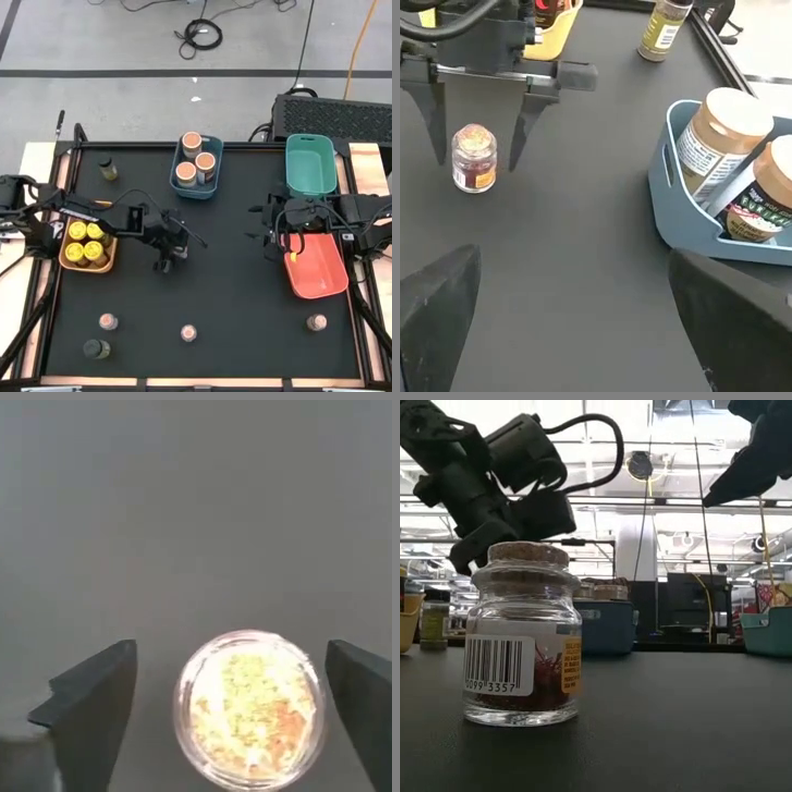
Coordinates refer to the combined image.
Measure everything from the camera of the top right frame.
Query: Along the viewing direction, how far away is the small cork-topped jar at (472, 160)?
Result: Approximately 30.3 centimetres
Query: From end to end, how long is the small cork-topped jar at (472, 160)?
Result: Approximately 6.5 centimetres
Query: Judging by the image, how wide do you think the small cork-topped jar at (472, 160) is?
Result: Approximately 4.1 centimetres
